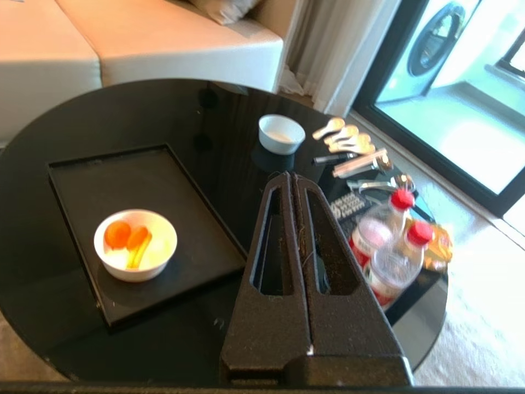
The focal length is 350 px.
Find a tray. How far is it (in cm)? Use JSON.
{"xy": [106, 184], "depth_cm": 67.4}
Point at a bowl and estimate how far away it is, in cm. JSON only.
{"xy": [159, 250], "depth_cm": 57.5}
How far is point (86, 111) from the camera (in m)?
0.826
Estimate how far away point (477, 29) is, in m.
1.824
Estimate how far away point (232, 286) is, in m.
0.585
